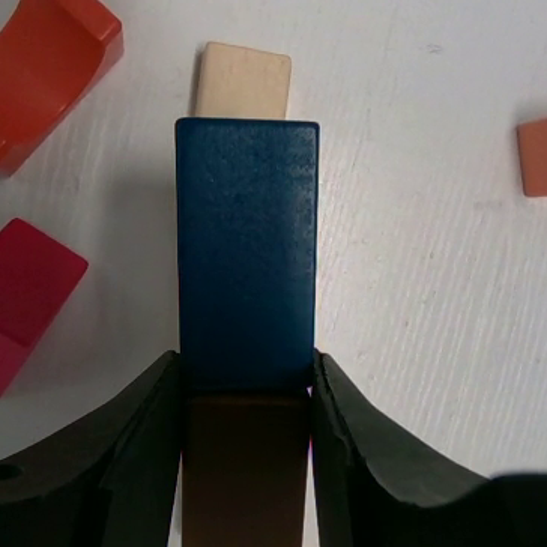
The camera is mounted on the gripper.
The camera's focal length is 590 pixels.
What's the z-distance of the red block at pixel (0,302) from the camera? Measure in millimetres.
About 179 mm.
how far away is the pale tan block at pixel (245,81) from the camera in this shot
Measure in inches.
About 7.8 in.
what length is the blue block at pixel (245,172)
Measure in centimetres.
About 5.8 cm.
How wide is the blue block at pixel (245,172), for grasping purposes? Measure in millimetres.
About 29 mm.
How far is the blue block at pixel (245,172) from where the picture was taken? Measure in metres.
About 0.123 m.
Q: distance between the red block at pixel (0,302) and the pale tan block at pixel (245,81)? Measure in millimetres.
About 106 mm.
